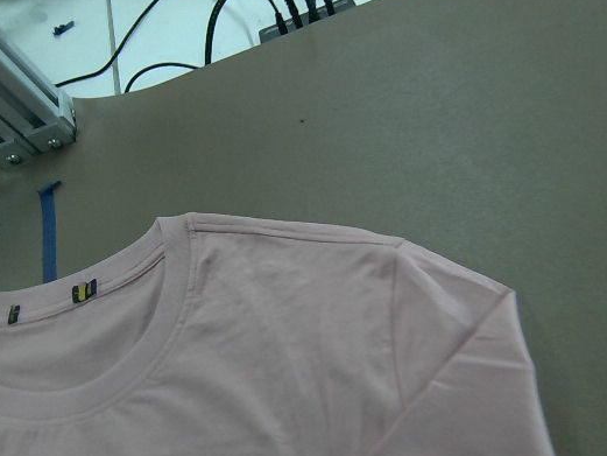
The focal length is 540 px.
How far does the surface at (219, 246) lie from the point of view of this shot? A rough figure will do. 33 centimetres.
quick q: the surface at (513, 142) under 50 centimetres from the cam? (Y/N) Y.
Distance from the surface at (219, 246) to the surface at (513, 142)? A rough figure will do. 18 centimetres.
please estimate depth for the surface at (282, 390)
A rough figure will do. 28 centimetres.
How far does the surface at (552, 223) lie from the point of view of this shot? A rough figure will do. 29 centimetres.
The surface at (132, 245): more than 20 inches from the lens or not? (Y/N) N.
